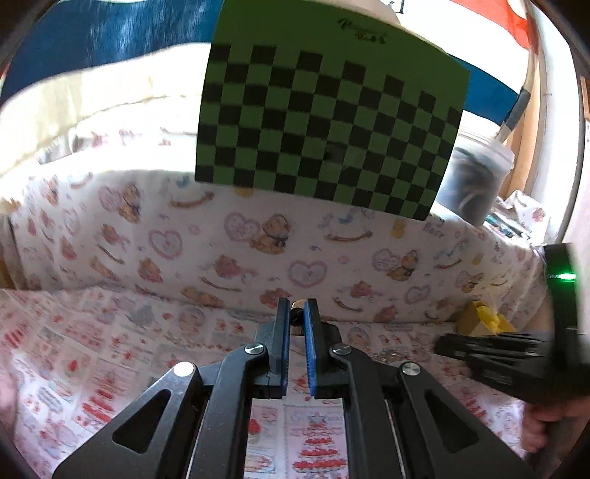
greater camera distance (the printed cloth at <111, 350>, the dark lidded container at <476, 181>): the dark lidded container
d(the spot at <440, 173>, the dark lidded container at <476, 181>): 4.2in
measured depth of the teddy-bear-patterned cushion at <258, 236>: 7.1in
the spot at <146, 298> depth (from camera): 8.2in
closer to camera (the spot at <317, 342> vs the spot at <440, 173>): the spot at <317, 342>
